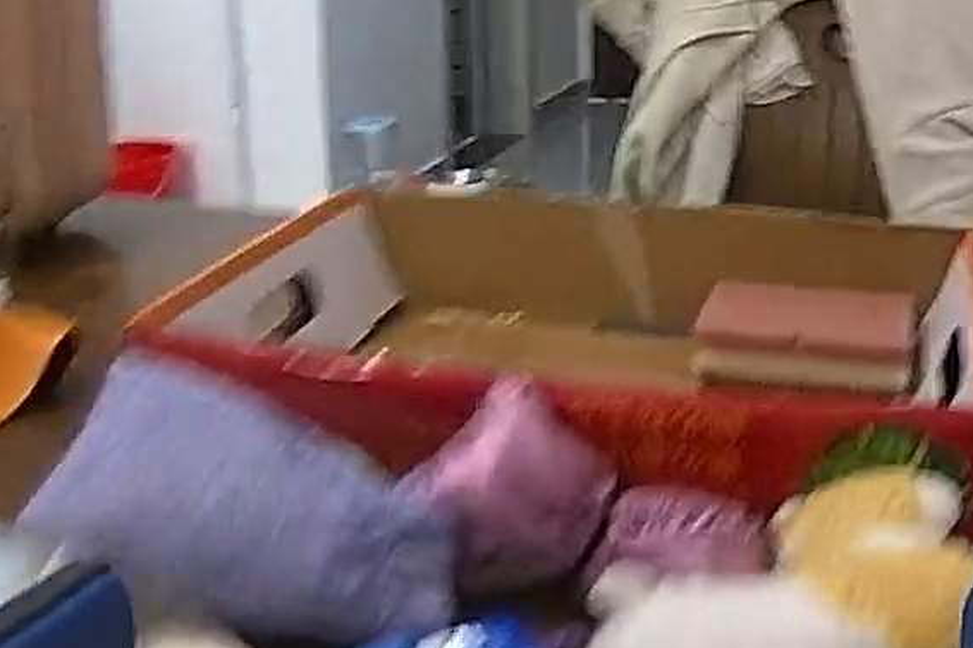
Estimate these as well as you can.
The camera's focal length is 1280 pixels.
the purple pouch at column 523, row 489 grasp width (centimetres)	5.4
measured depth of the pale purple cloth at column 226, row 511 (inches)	14.5
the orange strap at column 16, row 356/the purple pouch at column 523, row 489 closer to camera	purple pouch
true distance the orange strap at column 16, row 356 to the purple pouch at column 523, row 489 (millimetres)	308
